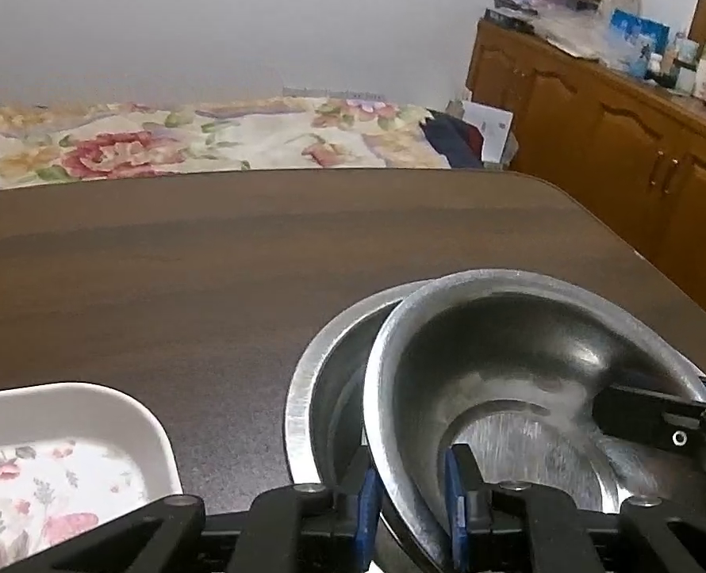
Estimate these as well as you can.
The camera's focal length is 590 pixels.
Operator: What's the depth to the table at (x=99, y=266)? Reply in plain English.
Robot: 325 millimeters or so.
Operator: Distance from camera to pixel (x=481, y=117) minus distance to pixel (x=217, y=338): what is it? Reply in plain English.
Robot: Just about 1845 millimeters.
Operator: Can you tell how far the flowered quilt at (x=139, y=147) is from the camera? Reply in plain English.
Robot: It's roughly 1173 millimeters from the lens.
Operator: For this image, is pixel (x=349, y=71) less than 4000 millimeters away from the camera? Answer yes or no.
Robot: Yes
